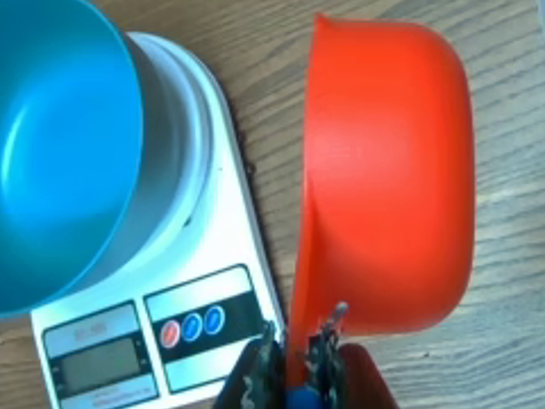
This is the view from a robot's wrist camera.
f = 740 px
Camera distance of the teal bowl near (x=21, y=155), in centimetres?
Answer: Around 43.7 centimetres
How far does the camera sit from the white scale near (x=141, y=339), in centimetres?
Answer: Around 41.0 centimetres
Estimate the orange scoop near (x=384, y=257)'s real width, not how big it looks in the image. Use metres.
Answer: Around 0.026 metres
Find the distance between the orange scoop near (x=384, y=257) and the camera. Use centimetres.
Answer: Around 10.7 centimetres
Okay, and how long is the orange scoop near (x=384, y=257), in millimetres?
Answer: Around 49 millimetres
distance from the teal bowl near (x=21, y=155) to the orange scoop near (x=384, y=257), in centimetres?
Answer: Around 38.1 centimetres
